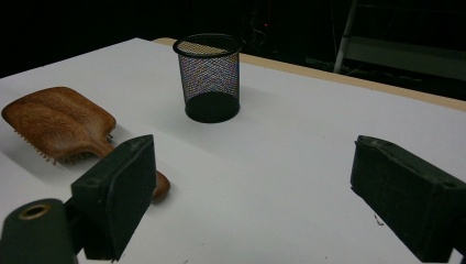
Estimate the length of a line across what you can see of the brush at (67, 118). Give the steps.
Actual size ≈ 8.7 cm
Endpoints: (37, 151), (86, 98)
Size in the image = √((86 − 37)² + (151 − 98)²) = 72 px
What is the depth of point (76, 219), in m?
0.06
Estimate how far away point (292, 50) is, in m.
2.01
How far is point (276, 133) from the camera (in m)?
0.32
